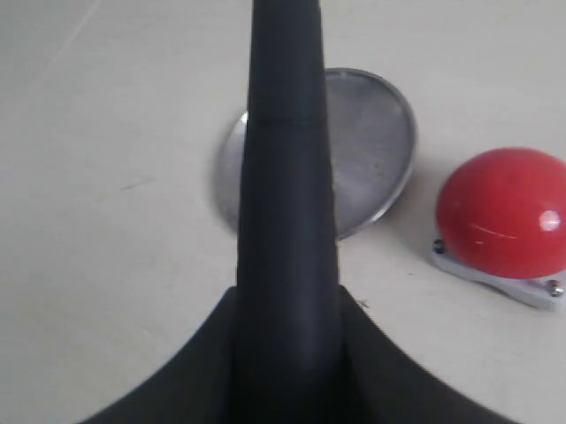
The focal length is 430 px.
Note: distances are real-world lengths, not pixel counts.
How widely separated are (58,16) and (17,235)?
0.51 m

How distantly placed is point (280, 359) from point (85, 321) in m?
0.44

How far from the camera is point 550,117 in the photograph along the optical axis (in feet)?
1.15

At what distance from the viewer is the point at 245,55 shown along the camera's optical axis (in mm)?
566

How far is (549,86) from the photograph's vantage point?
0.37 meters

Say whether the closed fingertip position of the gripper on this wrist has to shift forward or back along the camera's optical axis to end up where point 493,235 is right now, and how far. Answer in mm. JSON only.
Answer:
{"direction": "forward", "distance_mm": 149}

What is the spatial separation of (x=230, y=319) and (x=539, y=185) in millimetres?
237

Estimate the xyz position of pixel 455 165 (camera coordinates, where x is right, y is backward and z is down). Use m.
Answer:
(0.145, -0.365, -0.024)

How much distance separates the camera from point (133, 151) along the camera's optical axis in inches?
22.23

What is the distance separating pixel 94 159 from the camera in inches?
23.31

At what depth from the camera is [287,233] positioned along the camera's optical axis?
8.6 cm

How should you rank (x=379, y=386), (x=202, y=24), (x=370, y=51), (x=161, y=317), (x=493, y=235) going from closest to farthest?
(x=379, y=386) → (x=493, y=235) → (x=161, y=317) → (x=370, y=51) → (x=202, y=24)

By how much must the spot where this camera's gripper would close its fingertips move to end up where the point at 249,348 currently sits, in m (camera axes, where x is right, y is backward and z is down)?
(-0.008, 0.038, -0.005)

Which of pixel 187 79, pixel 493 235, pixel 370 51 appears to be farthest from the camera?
pixel 187 79

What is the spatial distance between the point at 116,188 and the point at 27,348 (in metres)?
0.20

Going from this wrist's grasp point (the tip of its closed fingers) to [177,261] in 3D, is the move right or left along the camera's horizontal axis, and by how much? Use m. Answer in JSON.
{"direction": "left", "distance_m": 0.107}

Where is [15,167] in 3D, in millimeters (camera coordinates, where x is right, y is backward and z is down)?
(-402, -664, -41)

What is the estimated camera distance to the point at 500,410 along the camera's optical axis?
0.27 meters

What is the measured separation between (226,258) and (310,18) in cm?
33.2

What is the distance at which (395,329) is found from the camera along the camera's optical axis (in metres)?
0.32

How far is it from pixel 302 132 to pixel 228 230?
1.136 ft

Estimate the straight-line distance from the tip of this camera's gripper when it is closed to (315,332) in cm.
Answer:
3.9

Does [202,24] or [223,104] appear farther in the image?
[202,24]

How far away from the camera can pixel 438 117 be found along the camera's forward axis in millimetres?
396

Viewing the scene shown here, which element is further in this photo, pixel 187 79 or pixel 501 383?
pixel 187 79

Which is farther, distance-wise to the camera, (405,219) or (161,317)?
(161,317)

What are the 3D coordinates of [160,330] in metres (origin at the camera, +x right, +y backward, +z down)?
(-0.113, -0.410, 0.127)
